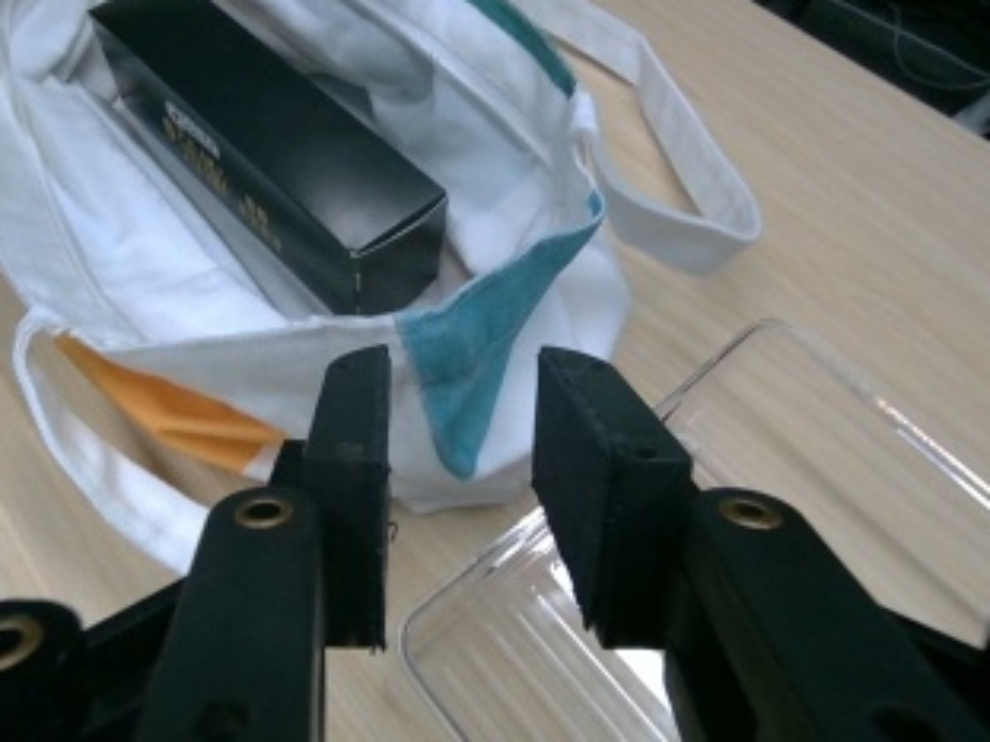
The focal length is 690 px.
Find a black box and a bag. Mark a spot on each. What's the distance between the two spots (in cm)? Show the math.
Black box: pixel (342, 208), depth ≈ 25.6 cm
Bag: pixel (116, 262), depth ≈ 27.7 cm
Offset in the image plane ≈ 9.4 cm
Depth offset = 27.7 - 25.6 = 2.1 cm
Distance = sqrt(offset in the image plane^2 + depth offset^2) = sqrt(9.4^2 + 2.1^2) = 9.6 cm
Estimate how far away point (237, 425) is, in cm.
22.5
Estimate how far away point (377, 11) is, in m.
0.291
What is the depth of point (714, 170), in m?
0.329
